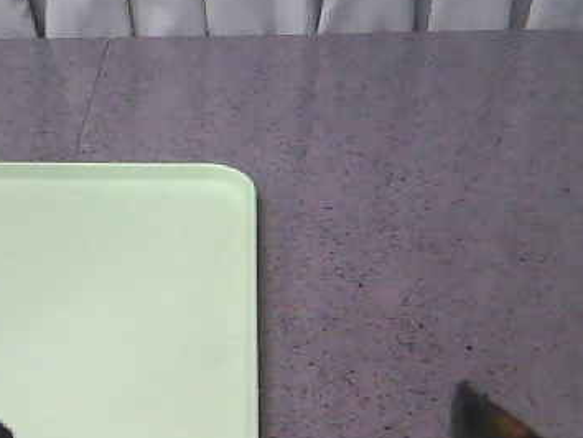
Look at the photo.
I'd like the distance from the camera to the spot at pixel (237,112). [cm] About 62.7 cm
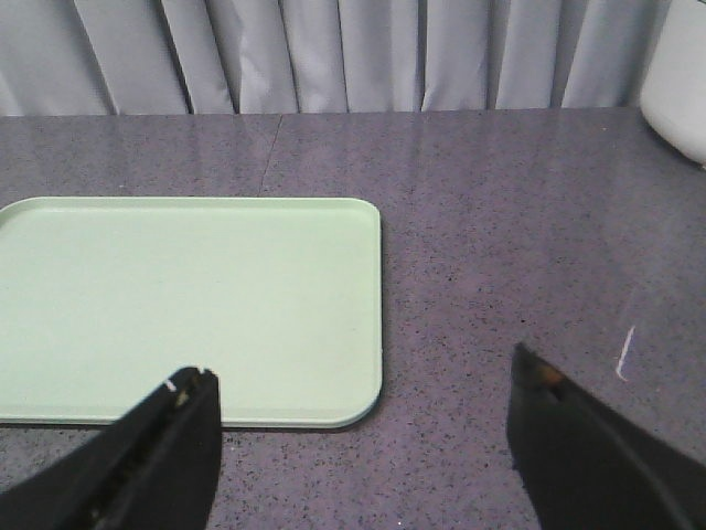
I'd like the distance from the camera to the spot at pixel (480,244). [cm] About 50.0 cm
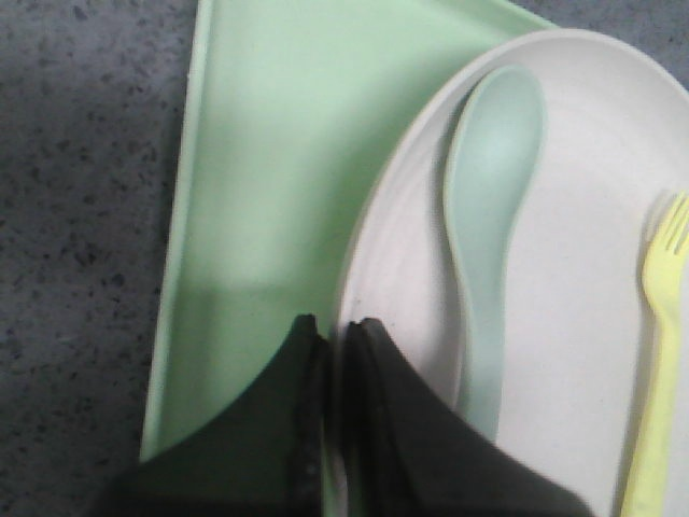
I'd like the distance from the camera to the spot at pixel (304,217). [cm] About 15.9 cm
